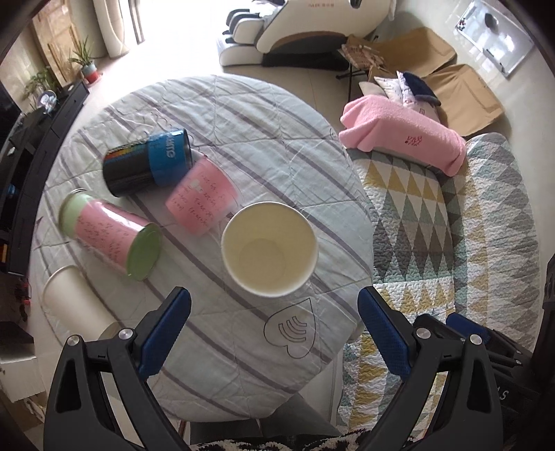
The camera's distance to the paper cup seen at (270, 250) comes out to 24.0 cm.
The real-world width of the paper cup seen at (270, 250) is close to 7.5 cm.
